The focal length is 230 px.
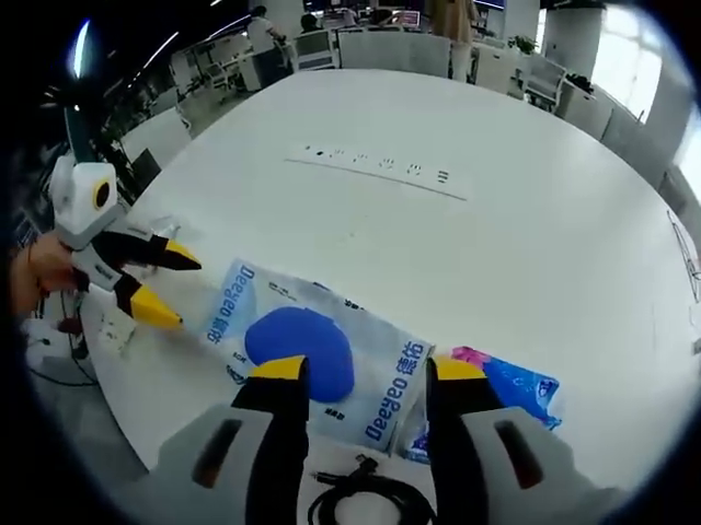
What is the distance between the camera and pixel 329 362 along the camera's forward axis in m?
0.179

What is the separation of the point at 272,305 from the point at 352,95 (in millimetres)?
548

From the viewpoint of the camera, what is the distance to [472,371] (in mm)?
85

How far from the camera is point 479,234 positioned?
248mm

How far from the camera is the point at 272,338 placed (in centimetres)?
19.3

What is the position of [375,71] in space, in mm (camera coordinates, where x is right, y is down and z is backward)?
(43, -664, -641)

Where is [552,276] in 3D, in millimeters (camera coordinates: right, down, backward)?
(230, 26, -211)

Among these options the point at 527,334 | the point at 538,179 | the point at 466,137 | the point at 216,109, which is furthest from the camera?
the point at 216,109

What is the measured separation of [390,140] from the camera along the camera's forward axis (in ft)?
1.177

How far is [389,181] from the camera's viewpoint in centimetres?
30.4

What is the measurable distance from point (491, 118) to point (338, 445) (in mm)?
638

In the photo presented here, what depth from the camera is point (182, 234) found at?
29.3cm

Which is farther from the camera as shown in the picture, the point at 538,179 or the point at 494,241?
the point at 538,179

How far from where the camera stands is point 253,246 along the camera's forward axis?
26.5 centimetres

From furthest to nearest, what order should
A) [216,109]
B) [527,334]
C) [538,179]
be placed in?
1. [216,109]
2. [538,179]
3. [527,334]

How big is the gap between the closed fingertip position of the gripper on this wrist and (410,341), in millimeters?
62

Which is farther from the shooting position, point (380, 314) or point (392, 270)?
point (392, 270)

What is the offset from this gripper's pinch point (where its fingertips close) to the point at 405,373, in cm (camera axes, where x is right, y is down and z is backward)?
(2.3, 4.0, -3.9)

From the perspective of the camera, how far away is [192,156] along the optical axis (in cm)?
43.8

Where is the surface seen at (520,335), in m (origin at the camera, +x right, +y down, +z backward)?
(0.159, 0.081, -0.183)

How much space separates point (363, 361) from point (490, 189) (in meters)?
0.279

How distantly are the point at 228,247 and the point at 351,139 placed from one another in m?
0.268

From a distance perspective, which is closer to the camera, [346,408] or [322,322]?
[346,408]

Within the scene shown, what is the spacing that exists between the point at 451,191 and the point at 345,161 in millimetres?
165

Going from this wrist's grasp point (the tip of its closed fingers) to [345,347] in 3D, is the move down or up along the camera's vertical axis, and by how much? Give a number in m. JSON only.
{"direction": "down", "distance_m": 0.024}

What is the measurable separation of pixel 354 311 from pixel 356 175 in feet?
0.655

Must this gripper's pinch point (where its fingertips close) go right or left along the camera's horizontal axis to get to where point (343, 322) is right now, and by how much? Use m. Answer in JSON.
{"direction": "left", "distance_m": 0.029}
